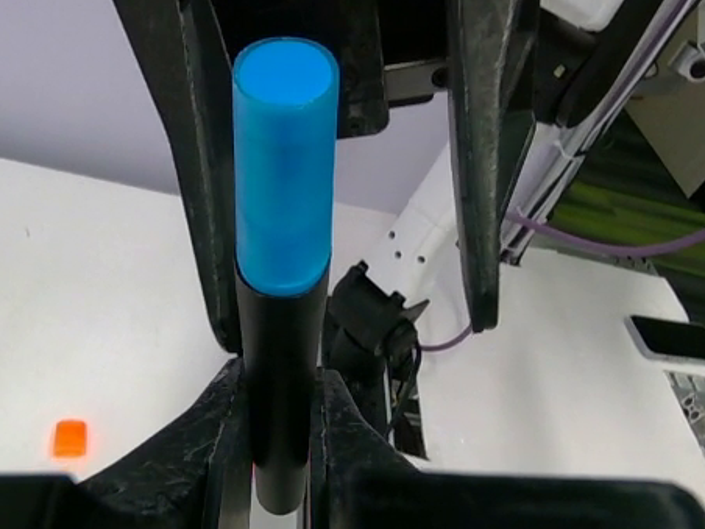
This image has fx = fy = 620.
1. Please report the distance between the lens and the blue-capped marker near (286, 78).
8.2 cm
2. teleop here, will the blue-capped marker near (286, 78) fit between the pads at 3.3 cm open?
yep
